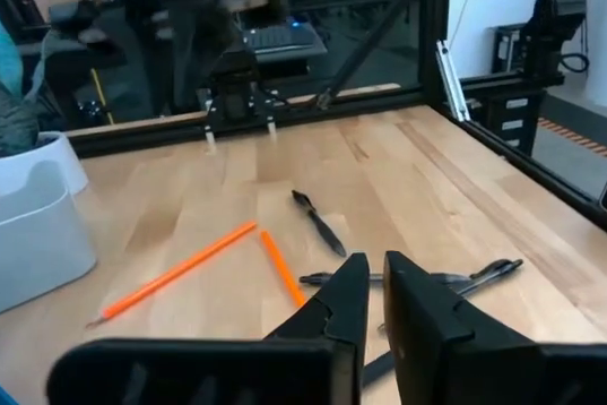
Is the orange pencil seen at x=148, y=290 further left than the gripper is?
Yep
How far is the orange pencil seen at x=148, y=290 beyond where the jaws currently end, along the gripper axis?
18.2 cm
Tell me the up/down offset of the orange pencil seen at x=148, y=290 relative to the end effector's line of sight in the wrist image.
12.7 cm down
